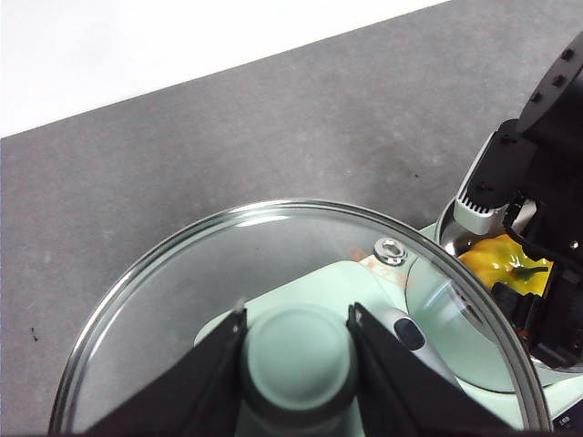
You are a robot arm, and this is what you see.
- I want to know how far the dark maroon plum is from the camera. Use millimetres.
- There isn't a dark maroon plum in this view.
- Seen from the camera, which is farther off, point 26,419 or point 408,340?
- Point 26,419 is the farther one.
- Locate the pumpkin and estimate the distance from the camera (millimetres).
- 496,262, 322 mm
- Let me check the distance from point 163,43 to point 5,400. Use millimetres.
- Just about 429 mm.
